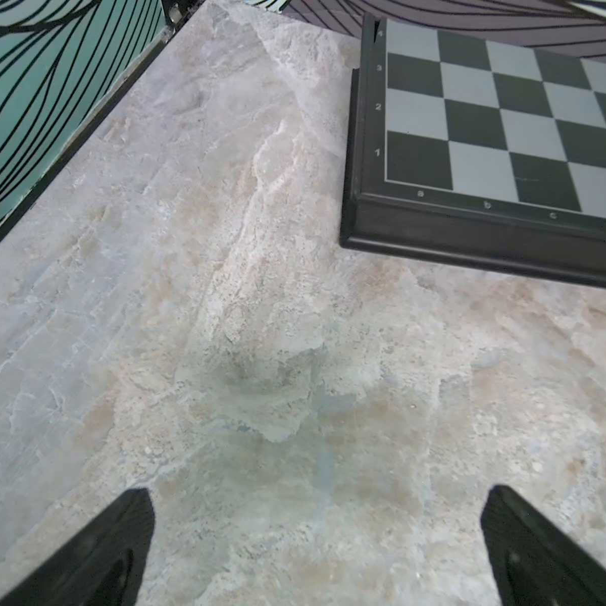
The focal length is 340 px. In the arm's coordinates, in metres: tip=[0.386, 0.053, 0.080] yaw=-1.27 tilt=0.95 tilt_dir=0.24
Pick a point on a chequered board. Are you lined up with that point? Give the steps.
Chequered board: pixel (572, 132)
Spot straight below the gripper: (302, 500)
Offset right in the picture ≈ 0.180 m
Offset up in the picture ≈ 0.209 m
Picture right, in the arm's axes = (cos(yaw), sin(yaw)) = (cos(-1.27), sin(-1.27)) = (0.296, -0.955)
Picture up, in the arm's axes = (-sin(yaw), cos(yaw)) = (0.955, 0.296)
Move = offset right × picture right + offset up × picture up = 0.180 × (0.296, -0.955) + 0.209 × (0.955, 0.296) = (0.253, -0.110) m
Goal = tip + move = (0.386, 0.053) + (0.253, -0.110) = (0.639, -0.057) m
Distance to move = √(0.253² + (-0.110)²) = 0.276 m
Lined up (within 0.02 m)? 0.276 ≥ 0.02, so no
